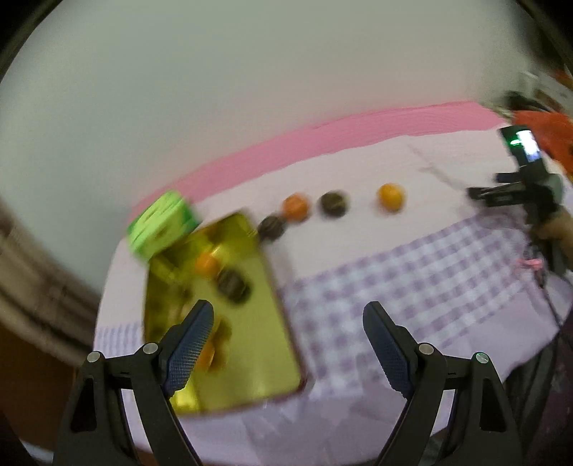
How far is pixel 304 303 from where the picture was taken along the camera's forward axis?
0.243 m

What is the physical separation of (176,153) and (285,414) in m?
0.575

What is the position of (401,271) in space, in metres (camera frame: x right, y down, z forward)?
(0.132, 0.034, 0.231)

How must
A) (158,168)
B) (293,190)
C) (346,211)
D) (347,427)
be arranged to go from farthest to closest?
1. (158,168)
2. (293,190)
3. (346,211)
4. (347,427)

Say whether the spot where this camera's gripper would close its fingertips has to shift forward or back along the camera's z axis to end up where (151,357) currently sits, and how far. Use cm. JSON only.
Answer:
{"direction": "back", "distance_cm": 7.0}

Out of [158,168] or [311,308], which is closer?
[311,308]

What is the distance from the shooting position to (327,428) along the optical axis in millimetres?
152

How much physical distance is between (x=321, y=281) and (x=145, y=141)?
524 mm

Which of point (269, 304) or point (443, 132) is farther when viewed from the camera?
point (443, 132)

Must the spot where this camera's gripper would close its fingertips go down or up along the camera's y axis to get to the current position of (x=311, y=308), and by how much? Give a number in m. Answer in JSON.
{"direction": "down", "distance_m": 0.038}

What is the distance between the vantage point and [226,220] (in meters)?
0.300

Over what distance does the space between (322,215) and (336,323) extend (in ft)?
0.513

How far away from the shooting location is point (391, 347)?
7.3 cm

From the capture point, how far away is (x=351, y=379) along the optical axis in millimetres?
178

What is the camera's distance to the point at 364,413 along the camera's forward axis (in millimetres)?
153

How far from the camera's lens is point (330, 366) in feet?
0.631

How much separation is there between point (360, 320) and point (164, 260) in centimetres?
28.7

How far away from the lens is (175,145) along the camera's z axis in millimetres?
461

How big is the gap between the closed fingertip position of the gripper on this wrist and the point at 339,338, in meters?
0.114

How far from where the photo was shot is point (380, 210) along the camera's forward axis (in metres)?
0.292

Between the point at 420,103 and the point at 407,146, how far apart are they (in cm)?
28.4

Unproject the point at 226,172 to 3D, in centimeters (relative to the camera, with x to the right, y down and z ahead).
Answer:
(-13.9, -16.0, 47.3)

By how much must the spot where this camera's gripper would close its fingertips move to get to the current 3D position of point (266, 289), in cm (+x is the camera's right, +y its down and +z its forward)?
(-2.5, 2.3, 13.6)

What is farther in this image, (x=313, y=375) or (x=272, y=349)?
(x=272, y=349)

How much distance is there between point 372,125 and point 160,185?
57.6 cm

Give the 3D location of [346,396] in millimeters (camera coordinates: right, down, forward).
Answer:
(57, 149, 169)

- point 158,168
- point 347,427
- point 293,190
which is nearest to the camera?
point 347,427
